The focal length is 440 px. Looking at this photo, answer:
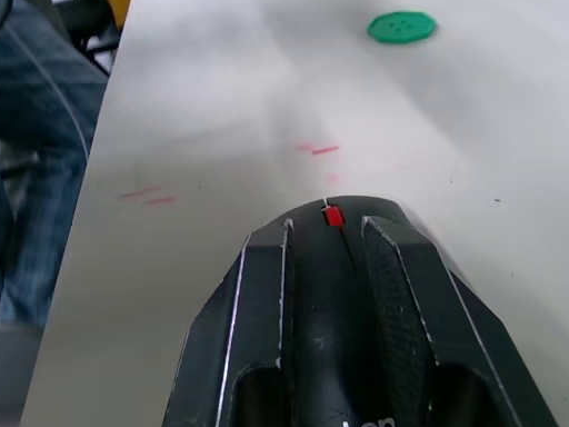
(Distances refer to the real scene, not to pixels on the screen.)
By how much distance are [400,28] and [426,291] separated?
0.912 ft

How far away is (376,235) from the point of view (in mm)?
88

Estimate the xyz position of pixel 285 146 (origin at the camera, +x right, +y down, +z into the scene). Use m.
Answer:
(0.000, -0.036, 0.231)

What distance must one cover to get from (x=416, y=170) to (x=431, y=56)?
0.115m

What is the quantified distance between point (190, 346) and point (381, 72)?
9.64 inches

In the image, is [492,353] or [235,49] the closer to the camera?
[492,353]

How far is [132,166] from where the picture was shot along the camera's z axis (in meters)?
0.238

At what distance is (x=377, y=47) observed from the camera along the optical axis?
0.295 m

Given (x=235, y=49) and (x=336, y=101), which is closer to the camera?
(x=336, y=101)

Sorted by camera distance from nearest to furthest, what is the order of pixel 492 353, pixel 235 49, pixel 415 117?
pixel 492 353, pixel 415 117, pixel 235 49

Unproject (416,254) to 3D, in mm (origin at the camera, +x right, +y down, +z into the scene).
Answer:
(22, 7, 73)

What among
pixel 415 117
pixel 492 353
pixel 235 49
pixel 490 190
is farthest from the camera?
pixel 235 49

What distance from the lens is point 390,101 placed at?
248 millimetres

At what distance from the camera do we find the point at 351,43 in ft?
0.998

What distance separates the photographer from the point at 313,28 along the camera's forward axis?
1.082 ft

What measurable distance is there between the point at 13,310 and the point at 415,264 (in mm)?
888

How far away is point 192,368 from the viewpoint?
6.1 centimetres

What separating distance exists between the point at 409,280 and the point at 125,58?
0.335 metres

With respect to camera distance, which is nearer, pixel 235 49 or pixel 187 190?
pixel 187 190

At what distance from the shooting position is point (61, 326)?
0.564 ft

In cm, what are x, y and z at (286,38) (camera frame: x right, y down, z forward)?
(0.1, -13.1, 32.3)

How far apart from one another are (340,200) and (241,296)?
0.080 metres

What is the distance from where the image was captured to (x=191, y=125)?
0.847 ft
